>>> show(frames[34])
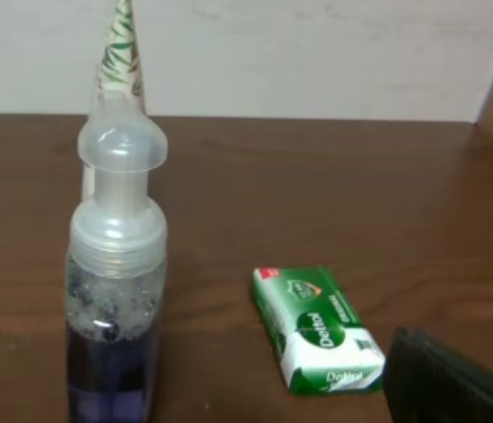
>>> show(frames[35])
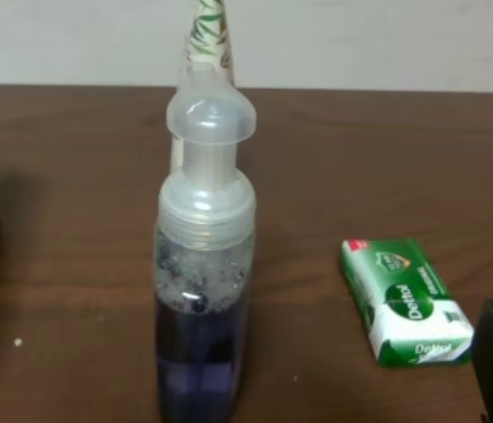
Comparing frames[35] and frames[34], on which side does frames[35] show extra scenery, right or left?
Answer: left
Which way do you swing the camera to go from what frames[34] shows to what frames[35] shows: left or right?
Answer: left
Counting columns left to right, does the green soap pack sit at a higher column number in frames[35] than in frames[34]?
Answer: yes
